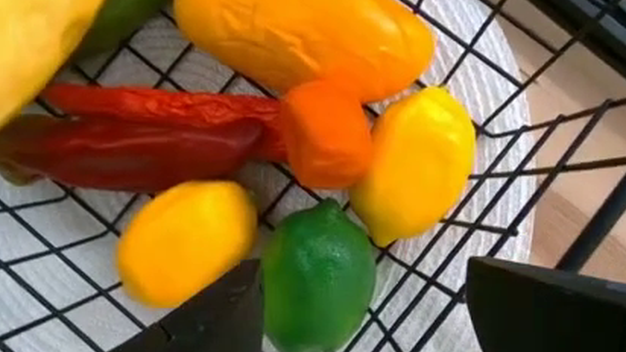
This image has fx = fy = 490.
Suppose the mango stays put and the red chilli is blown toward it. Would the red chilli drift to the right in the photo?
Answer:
yes
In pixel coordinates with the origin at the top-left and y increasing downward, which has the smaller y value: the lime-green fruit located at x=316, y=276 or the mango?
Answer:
the mango
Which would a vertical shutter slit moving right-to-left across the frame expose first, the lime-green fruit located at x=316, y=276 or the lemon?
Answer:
the lemon
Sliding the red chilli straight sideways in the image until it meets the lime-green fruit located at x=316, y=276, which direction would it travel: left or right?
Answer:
right
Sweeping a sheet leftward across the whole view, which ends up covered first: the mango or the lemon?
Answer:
the lemon
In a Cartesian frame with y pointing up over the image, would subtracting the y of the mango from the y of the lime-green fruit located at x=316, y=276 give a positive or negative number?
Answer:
negative
